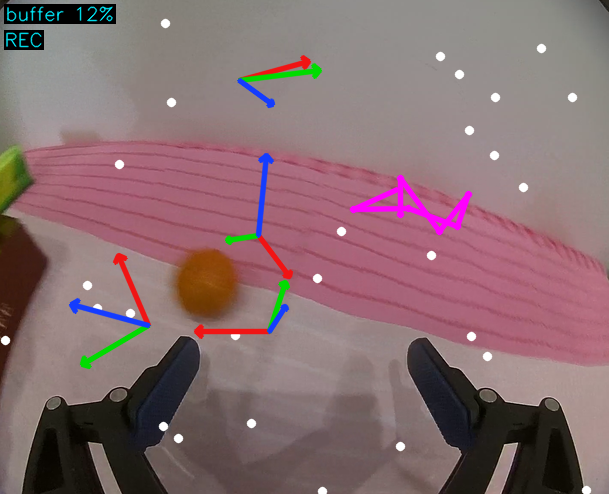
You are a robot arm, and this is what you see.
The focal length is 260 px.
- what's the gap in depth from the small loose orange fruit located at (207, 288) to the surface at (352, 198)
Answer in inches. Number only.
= 3.3
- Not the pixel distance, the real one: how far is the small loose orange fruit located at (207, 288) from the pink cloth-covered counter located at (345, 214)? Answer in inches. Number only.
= 4.5
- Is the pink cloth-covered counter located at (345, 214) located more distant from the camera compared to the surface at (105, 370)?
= Yes
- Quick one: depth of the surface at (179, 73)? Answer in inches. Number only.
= 8.1
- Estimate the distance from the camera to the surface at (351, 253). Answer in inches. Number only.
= 6.8
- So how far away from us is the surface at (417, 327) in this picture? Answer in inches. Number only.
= 5.6
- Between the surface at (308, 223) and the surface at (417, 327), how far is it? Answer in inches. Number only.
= 4.0
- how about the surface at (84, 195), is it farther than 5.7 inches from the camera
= Yes
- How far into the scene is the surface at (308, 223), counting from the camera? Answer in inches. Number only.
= 7.4
